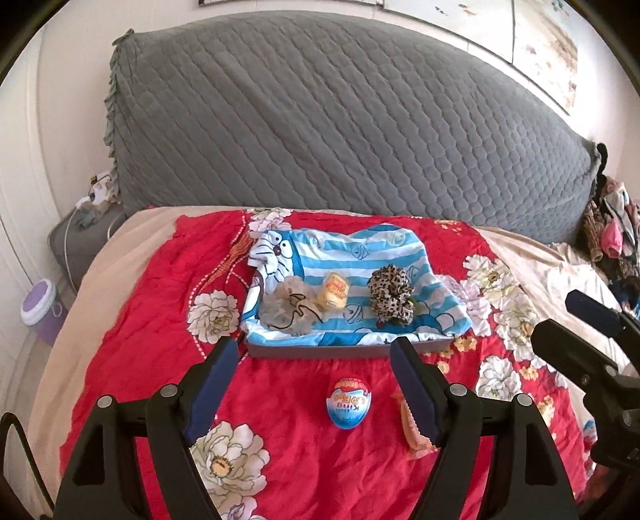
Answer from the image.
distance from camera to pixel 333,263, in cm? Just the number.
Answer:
46.9
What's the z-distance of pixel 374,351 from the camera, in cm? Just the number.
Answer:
32.0
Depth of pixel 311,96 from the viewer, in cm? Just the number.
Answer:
49.9
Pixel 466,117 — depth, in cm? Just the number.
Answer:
51.8
